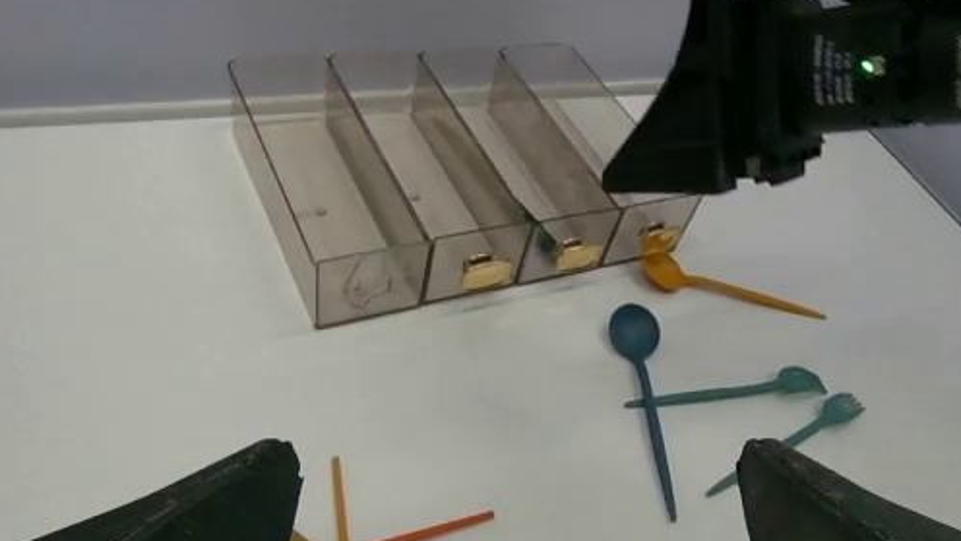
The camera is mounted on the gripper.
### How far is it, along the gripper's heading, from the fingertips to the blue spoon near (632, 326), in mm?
306 mm

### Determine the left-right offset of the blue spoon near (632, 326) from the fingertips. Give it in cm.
right by 7.2 cm

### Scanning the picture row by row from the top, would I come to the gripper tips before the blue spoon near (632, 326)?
no

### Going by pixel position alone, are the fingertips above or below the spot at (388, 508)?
above

